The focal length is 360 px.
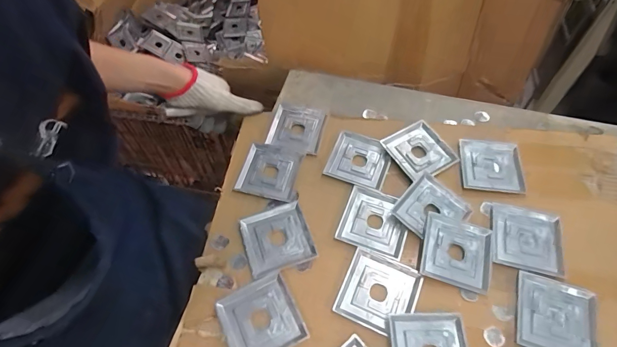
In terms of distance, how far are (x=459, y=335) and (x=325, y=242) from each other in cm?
19.4

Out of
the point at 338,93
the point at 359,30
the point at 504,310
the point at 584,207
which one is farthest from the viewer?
the point at 359,30

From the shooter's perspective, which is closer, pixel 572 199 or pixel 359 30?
pixel 572 199

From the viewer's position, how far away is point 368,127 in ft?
1.982

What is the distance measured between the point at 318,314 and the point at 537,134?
448 millimetres

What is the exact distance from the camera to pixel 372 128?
23.67 inches

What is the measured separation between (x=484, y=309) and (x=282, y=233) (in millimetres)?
270

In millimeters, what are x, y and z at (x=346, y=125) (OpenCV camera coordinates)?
(63, -80, 606)

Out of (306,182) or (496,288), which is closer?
(496,288)

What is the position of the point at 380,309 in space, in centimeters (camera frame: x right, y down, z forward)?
(8.7, 16.6, 44.3)

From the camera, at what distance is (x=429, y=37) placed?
73.5 centimetres

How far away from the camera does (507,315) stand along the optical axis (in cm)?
43.9

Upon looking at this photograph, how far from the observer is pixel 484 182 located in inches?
21.18

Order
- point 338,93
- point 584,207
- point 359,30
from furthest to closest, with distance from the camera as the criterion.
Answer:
point 359,30, point 338,93, point 584,207

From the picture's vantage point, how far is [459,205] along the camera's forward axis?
1.704 feet

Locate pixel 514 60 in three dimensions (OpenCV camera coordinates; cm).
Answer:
(40.1, -21.9, 70.9)

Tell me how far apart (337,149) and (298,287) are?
8.78 inches

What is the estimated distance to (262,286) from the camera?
0.463 meters

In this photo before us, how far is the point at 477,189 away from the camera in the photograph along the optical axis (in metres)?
0.531

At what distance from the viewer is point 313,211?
51.9 centimetres

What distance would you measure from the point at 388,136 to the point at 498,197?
0.595 ft

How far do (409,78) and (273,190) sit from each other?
43.7cm

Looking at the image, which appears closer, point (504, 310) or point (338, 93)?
point (504, 310)
